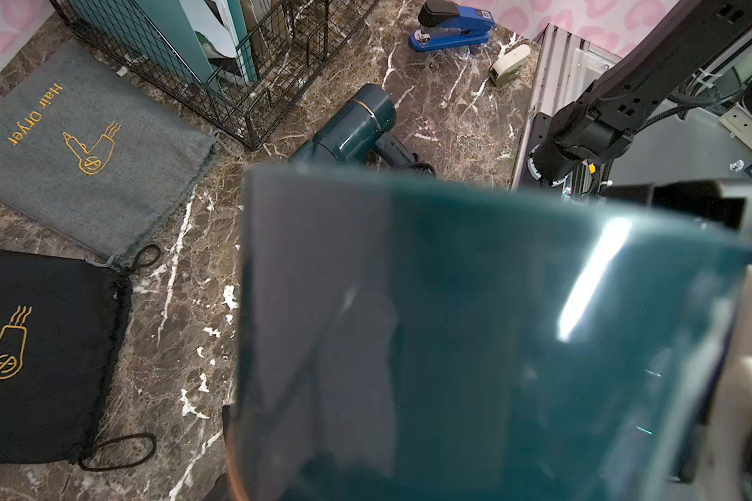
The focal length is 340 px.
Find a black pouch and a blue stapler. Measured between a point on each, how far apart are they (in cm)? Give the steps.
Black pouch: pixel (21, 318), depth ~ 36.2 cm
Blue stapler: pixel (454, 25), depth ~ 54.9 cm
Difference in the image plane ~ 66.7 cm
Depth difference = 54.9 - 36.2 = 18.7 cm
Straight-line distance = sqrt(difference in the image plane**2 + depth difference**2) = sqrt(66.7**2 + 18.7**2) = 69.3 cm
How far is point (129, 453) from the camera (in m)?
0.36
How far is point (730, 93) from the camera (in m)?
0.64
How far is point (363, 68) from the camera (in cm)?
54.4
